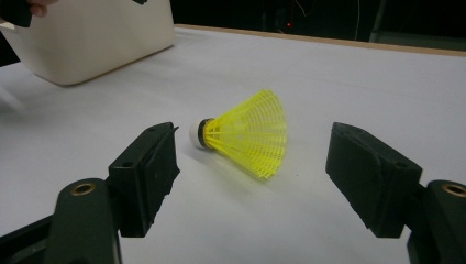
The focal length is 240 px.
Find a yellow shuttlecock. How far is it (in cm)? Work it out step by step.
Pixel: (247, 133)
Opposite edges: (230, 108), (266, 179)
Span in the image = sqrt((266 - 230)**2 + (179 - 108)**2) = 80 px
Physical span ~ 6.1 cm
Depth = focal length * physical span / span in the image = 240 * 6.1 / 80 = 18.3 cm
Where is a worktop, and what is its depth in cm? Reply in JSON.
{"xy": [352, 83], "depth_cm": 29.9}
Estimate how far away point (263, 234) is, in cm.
14.6
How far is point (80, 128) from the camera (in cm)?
26.5
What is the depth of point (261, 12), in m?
1.594
